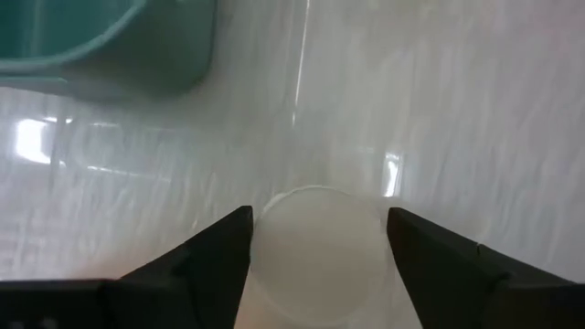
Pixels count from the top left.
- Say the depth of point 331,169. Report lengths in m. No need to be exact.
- about 0.17 metres
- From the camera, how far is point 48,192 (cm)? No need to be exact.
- about 18 centimetres
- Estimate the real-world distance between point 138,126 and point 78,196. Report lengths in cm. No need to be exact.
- about 6 centimetres
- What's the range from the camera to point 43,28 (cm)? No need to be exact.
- about 18 centimetres
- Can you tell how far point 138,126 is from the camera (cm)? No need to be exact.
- about 18 centimetres
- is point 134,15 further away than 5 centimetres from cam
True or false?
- true
